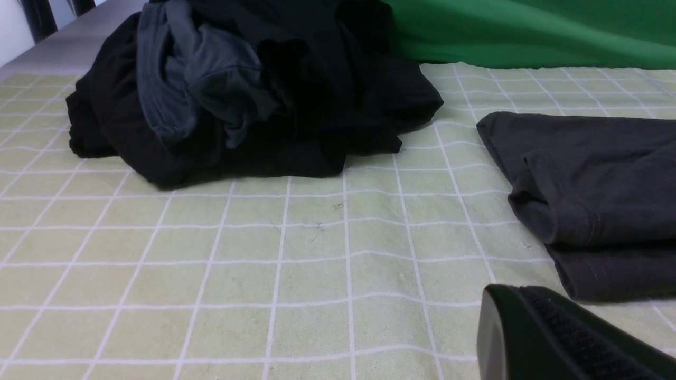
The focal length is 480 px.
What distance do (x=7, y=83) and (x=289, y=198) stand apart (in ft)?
1.413

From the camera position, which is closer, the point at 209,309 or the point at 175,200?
the point at 209,309

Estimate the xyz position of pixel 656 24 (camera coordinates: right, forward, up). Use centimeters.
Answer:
(40.4, 60.9, 22.0)

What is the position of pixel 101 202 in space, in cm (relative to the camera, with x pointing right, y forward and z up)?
(-19.2, 38.7, -0.6)

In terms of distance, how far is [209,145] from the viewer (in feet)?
1.272

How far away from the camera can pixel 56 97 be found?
549mm

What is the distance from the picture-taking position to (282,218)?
37.1 cm

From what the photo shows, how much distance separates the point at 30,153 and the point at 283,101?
0.844ft

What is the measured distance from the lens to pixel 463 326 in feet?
0.936

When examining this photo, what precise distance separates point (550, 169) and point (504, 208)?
47mm

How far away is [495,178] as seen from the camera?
41.5cm

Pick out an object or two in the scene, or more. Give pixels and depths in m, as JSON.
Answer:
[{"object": "shirt", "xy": [597, 179], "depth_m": 0.355}]

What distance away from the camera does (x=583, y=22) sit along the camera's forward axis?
61.6 cm

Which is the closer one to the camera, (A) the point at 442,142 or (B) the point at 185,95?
(B) the point at 185,95

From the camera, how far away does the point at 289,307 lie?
0.976ft

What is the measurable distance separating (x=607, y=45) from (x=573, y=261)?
0.440 meters

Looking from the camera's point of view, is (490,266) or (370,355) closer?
(370,355)

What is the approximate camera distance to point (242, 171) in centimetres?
42.3
